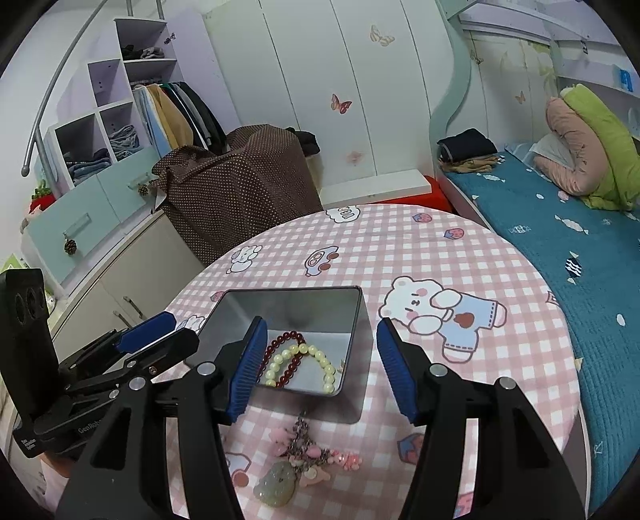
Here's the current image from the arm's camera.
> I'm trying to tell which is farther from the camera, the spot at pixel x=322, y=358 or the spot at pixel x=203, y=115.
spot at pixel x=203, y=115
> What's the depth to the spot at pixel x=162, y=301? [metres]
0.824
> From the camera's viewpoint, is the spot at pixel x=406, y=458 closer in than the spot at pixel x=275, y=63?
Yes
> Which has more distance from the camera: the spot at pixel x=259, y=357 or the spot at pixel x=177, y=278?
spot at pixel x=177, y=278
